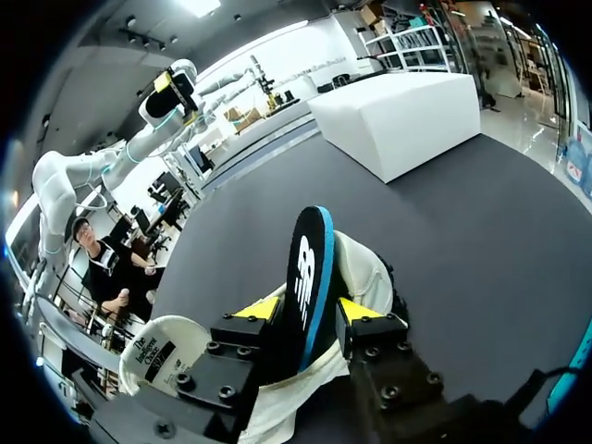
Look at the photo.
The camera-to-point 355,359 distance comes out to 6.4 centimetres.
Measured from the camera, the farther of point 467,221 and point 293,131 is point 293,131.
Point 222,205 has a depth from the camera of 62.2 centimetres.
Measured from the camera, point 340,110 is 29.1 centimetres away.
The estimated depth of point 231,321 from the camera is 7.9 centimetres.
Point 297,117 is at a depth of 124.5 centimetres.
